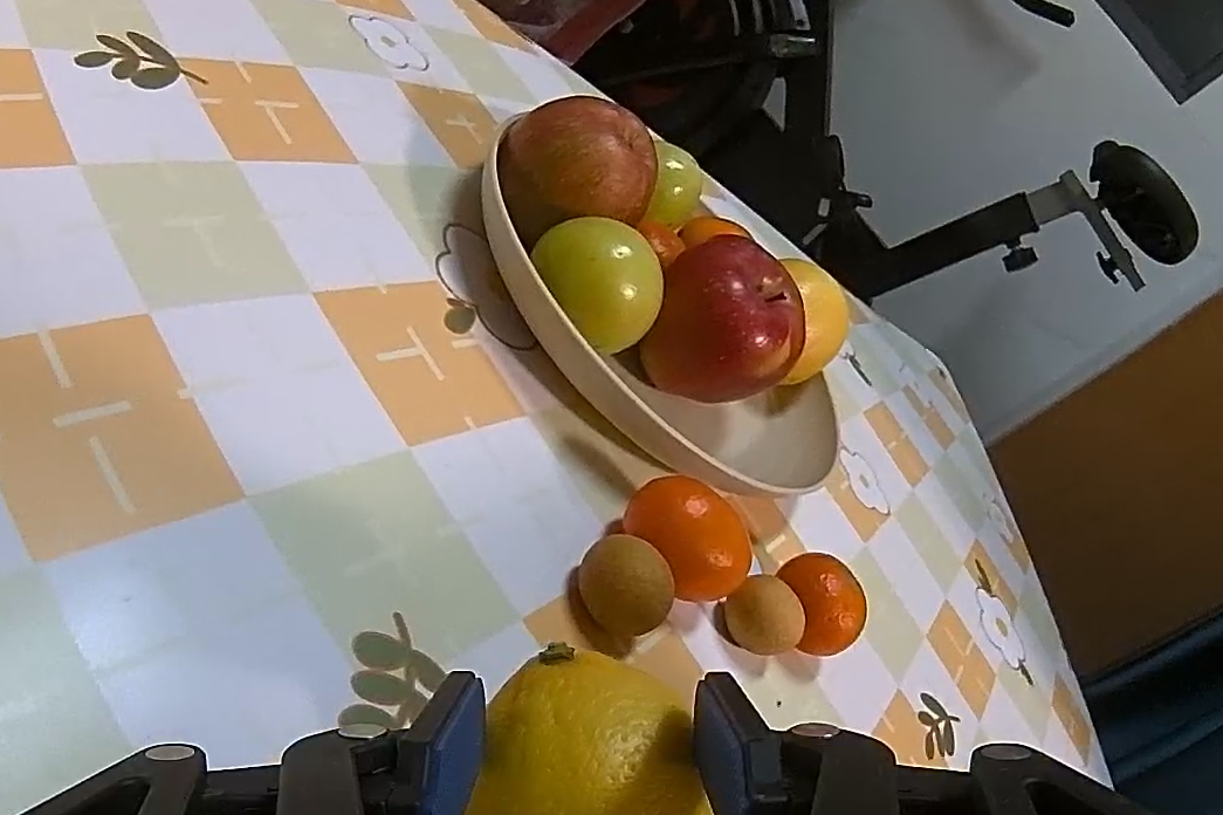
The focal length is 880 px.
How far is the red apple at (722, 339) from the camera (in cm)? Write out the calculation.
Physical span ≈ 6.2 cm
Opposite edges: (699, 401), (759, 246)
Span in the image = √((759 − 699)² + (401 − 246)²) = 166 px
Distance = focal length × physical span / span in the image = 880 × 6.2 / 166 = 32.9 cm
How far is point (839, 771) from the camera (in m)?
0.09
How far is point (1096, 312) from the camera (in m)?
1.32
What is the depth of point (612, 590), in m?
0.24
